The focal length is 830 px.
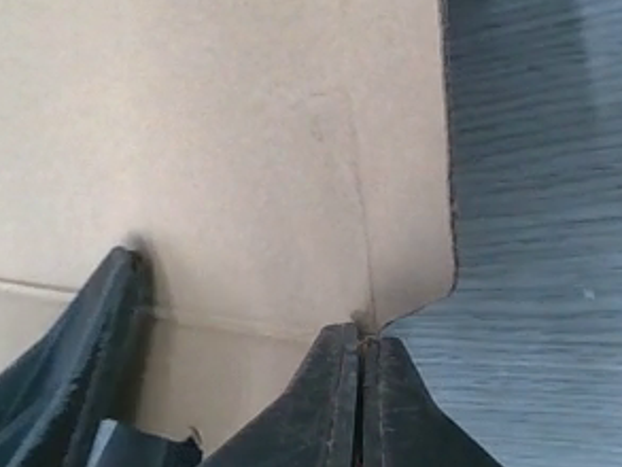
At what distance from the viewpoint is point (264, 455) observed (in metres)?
0.089

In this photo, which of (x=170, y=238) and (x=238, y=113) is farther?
(x=170, y=238)

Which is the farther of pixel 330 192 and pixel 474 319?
pixel 474 319

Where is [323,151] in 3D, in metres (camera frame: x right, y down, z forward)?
(0.003, -0.016, 0.169)

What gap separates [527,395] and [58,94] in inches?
5.68

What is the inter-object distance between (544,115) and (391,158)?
0.038m

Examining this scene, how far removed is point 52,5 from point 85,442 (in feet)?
0.369

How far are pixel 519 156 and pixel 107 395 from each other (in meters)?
0.105

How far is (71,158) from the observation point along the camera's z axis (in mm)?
227

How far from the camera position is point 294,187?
6.94 inches

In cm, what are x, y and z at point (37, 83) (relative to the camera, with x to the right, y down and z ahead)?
(-7.3, -4.0, 23.1)

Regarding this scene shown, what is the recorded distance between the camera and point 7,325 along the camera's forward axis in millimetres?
255

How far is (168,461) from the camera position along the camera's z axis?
189 mm

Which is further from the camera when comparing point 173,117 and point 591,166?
point 173,117

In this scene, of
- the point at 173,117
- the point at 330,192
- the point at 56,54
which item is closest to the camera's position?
the point at 330,192

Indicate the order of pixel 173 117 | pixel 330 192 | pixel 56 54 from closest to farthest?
pixel 330 192, pixel 173 117, pixel 56 54

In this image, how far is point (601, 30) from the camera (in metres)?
0.159

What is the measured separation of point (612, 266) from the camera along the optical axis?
17.6cm

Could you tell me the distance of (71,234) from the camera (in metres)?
0.234

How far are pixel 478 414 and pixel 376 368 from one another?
102 mm

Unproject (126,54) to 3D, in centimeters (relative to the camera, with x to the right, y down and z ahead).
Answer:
(-4.4, -4.3, 20.5)

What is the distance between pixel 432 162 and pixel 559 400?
0.260 feet

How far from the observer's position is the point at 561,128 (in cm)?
17.1
